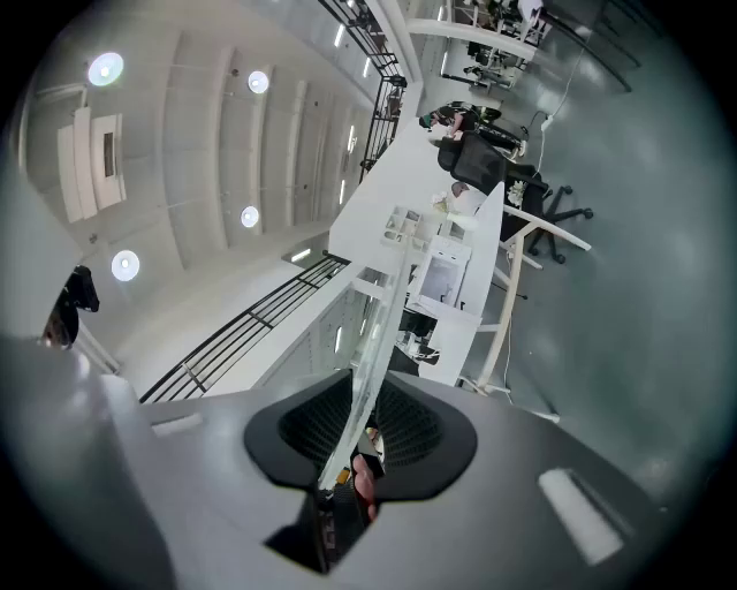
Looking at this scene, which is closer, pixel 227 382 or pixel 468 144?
pixel 468 144

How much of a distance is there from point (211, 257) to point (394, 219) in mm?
5267

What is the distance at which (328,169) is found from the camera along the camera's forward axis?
6201 millimetres

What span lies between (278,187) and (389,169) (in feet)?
12.853

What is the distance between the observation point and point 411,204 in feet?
12.429

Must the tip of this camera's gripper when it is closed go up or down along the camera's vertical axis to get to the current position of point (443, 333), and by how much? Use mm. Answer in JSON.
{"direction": "down", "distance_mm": 191}

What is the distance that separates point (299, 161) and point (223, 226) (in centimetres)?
334.5

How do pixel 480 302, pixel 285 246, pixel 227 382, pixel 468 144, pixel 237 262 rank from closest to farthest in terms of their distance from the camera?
pixel 480 302 < pixel 468 144 < pixel 227 382 < pixel 237 262 < pixel 285 246

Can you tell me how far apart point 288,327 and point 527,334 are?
3.352m

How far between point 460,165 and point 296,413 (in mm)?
1802

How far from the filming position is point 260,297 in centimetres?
362.1

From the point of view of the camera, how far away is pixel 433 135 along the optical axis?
2.905 metres

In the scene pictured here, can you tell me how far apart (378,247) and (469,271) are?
3.883 m

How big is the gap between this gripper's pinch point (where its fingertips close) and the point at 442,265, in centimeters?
107.6

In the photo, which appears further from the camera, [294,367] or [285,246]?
[285,246]

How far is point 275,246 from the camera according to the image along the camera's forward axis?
526.7 cm

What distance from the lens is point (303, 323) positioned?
3146 mm

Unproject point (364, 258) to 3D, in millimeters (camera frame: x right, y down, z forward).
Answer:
(-150, -954, 5020)

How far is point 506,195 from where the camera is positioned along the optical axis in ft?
3.582

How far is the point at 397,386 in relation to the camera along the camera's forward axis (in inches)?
3.20

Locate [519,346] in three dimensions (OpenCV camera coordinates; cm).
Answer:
(126.7, 46.3, 116.7)

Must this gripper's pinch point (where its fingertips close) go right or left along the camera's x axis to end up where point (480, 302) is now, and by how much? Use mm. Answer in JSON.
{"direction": "right", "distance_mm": 465}

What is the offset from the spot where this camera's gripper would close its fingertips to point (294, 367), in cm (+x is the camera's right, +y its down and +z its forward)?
(-165.9, 162.0, 340.0)

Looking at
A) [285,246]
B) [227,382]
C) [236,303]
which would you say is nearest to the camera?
[227,382]

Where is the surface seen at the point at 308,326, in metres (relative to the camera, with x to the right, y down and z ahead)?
(-1.155, 0.662, 3.136)

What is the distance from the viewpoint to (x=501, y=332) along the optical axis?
0.888 metres

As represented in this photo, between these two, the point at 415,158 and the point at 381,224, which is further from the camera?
the point at 381,224
